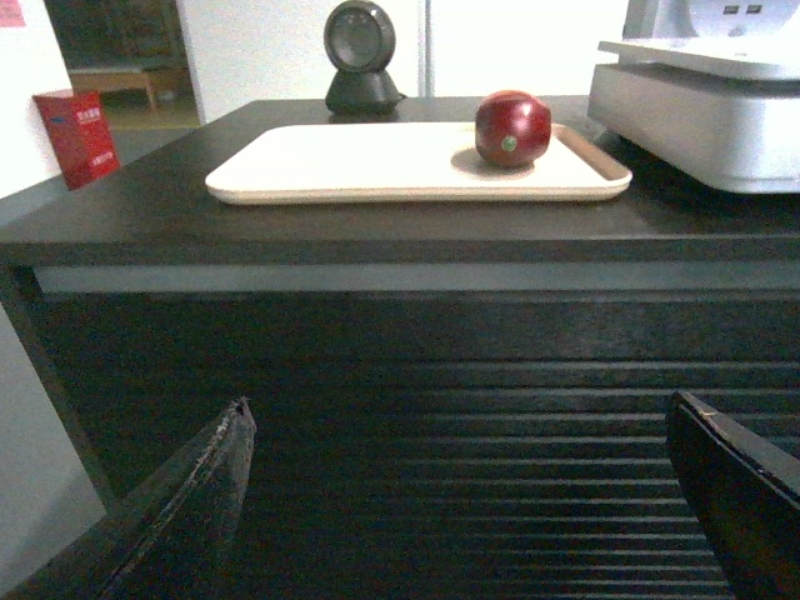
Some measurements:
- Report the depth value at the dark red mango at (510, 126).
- 38.1 cm.
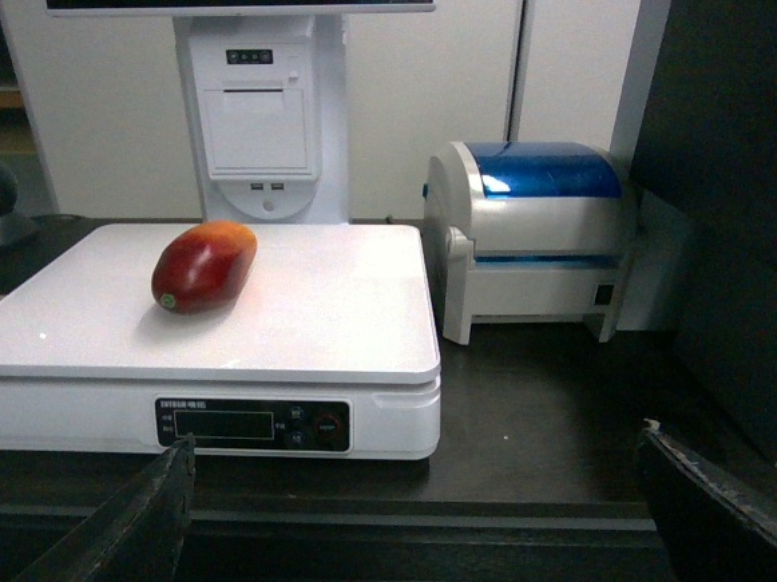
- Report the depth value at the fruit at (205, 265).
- 38.7 cm.
